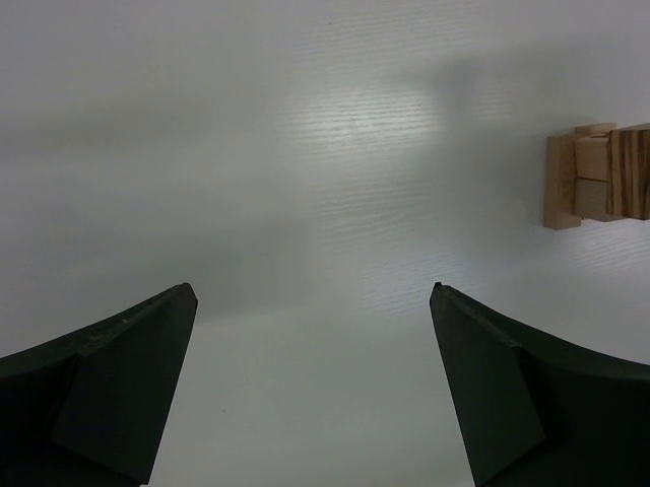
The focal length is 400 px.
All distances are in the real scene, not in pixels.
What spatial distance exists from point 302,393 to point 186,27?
0.278m

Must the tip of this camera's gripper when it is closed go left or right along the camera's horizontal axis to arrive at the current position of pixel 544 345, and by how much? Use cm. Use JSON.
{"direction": "right", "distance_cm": 5.3}

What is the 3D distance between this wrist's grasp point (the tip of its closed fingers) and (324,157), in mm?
154

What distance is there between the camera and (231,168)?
0.889 ft

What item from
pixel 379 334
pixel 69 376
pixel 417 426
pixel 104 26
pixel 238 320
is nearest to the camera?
pixel 69 376

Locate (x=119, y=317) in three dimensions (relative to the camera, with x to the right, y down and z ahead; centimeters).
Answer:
(-5.8, 2.0, 10.9)

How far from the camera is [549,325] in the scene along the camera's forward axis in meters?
0.360

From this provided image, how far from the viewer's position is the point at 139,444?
108 millimetres

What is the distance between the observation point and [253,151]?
27.1cm

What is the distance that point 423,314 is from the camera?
331mm

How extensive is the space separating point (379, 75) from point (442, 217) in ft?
0.381

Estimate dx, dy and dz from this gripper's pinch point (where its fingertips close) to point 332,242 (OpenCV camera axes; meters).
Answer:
(0.010, -0.019, 0.150)

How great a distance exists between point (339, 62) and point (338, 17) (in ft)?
0.090

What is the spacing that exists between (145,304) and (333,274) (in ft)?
0.637

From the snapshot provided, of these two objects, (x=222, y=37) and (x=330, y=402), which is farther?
(x=330, y=402)

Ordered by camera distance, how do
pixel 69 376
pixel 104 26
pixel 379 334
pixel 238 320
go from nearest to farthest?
pixel 69 376 → pixel 104 26 → pixel 238 320 → pixel 379 334

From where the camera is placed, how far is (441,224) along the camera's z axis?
31.2cm

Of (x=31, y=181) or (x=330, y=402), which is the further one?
(x=330, y=402)

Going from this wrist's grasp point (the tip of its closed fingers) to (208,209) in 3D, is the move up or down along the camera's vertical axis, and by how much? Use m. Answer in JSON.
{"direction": "up", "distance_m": 0.042}

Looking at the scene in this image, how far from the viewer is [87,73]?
24.0 centimetres

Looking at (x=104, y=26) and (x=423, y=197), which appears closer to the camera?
(x=104, y=26)

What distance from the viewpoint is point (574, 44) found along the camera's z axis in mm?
296

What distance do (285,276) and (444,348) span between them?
17.8cm

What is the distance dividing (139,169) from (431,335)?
25.8 cm

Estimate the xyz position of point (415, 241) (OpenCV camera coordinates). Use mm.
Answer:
(68, -2, 312)

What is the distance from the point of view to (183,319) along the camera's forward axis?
14.0 centimetres

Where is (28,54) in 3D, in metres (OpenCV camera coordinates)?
(-0.176, -0.112, 0.232)
